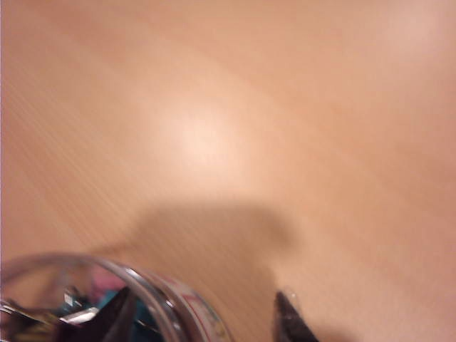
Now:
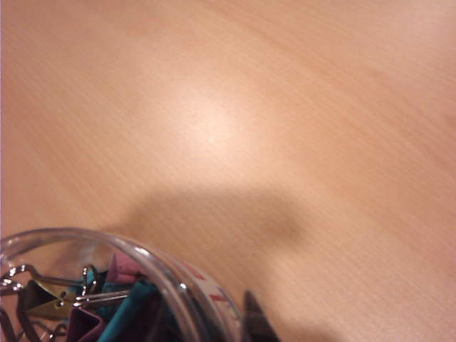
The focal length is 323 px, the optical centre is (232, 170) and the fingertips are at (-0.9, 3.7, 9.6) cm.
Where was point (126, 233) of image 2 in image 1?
[112, 253]
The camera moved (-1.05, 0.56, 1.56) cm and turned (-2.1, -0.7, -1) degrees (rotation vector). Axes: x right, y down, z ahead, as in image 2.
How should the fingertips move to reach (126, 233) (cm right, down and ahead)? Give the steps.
Match in image 1: (112, 253)
Lens distortion: small
With the camera's turn undone = (112, 253) rotated by (2.1, 0.7, 1) degrees = (116, 238)
Shift in x = 116 - 126 = -10 px
Pixels from centre = 116 - 232 = -116 px
Depth = (focal length * move right - pixels from centre * move ahead) / shift = (323 * (-1.05) - (-116) * 1.56) / (-10) = (-339.15 - (-180.96)) / (-10) = -158.19 / (-10) = 15.8 cm
Right of the camera = (x - centre x) * depth / focal length = (126 - 232) * 15.8 / 323 = -5.2 cm
Down from the camera = (y - centre y) * depth / focal length = (233 - 170) * 15.8 / 323 = 3.1 cm
From the fingertips = (right, down, depth) - fingertips = (-5.2, 3.1, 15.8) - (-0.9, 3.7, 9.6) = (-4.3, -0.6, 6.2) cm
Would closing now pinch that exact spot? no
